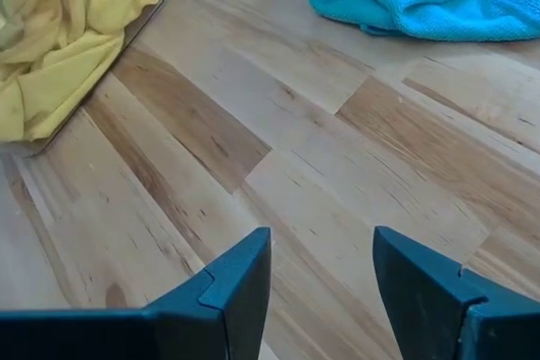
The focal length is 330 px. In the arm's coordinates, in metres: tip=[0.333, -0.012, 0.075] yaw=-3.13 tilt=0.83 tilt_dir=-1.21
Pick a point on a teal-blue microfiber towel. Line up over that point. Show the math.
Teal-blue microfiber towel: at (433, 19)
Where the gripper would land: (369, 274)
Offset right in the picture ~ 0.058 m
Offset up in the picture ~ 0.156 m
Picture right, in the arm's axes = (cos(yaw), sin(yaw)) = (cos(-3.13), sin(-3.13)) = (-1.000, -0.012)
Picture up, in the arm's axes = (-sin(yaw), cos(yaw)) = (0.012, -1.000)
Move = offset right * picture right + offset up * picture up = 0.058 * (-1.000, -0.012) + 0.156 * (0.012, -1.000) = (-0.056, -0.157) m
Goal = tip + move = (0.333, -0.012) + (-0.056, -0.157) = (0.277, -0.169) m
Distance to move = sqrt((-0.056)**2 + (-0.157)**2) = 0.167 m
Lined up before the move (within 0.02 m)? 0.167 >= 0.02, so no
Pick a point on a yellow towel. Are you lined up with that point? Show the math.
Yellow towel: at (29, 81)
Where the gripper would land: (369, 274)
Offset right in the picture ~ -0.253 m
Offset up in the picture ~ 0.158 m
Picture right, in the arm's axes = (cos(yaw), sin(yaw)) = (cos(-3.13), sin(-3.13)) = (-1.000, -0.012)
Picture up, in the arm's axes = (-sin(yaw), cos(yaw)) = (0.012, -1.000)
Move = offset right * picture right + offset up * picture up = -0.253 * (-1.000, -0.012) + 0.158 * (0.012, -1.000) = (0.255, -0.155) m
Goal = tip + move = (0.333, -0.012) + (0.255, -0.155) = (0.588, -0.167) m
Distance to move = sqrt(0.255**2 + (-0.155)**2) = 0.298 m
Lined up (within 0.02 m)? 0.298 >= 0.02, so no
